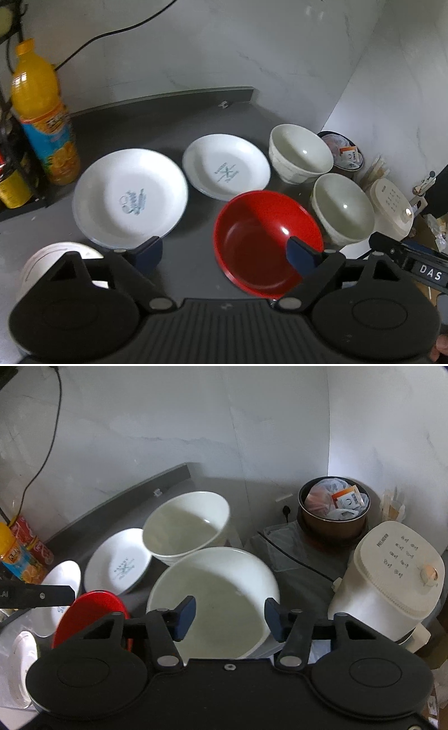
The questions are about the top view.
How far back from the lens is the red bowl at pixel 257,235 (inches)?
14.4 in.
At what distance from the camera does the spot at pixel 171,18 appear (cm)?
37.6 cm.
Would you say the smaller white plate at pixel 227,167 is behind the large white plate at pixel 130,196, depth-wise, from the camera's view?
Yes.
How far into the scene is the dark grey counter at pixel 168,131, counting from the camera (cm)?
51.6 cm.
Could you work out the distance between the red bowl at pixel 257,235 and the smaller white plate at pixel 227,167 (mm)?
167 mm.
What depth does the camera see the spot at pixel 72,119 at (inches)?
16.7 in.
